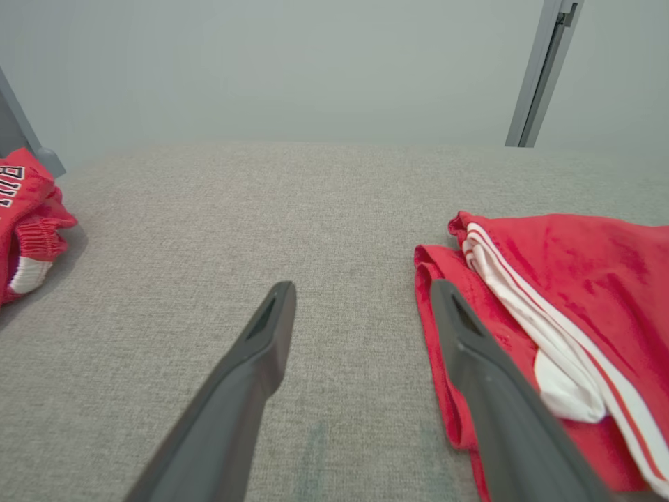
Query: What is the range offset of the spot at pixel (608, 30) behind the spot at pixel (205, 436)?
Result: About 0.43 m
Query: The spot at pixel (377, 345) — depth?
Result: About 0.18 m
Query: Does the spot at pixel (277, 88) appear deeper in the image than the spot at pixel (54, 454)? Write 1 for yes and 0 for no.
Result: 1
Query: Is the spot at pixel (460, 205) more distant from the camera than 0.6 m? Write 1 for yes and 0 for no.
Result: 0
Query: What is the direct line distance between the spot at pixel (460, 205) and the spot at pixel (54, 454)?
Result: About 0.28 m
Query: Is the spot at pixel (316, 265) nearer than 0.52 m to the camera or not? Write 1 for yes and 0 for no.
Result: 1
Query: Measure the straight-line distance from the spot at pixel (608, 30) to the spot at pixel (205, 436).
Result: About 0.75 m
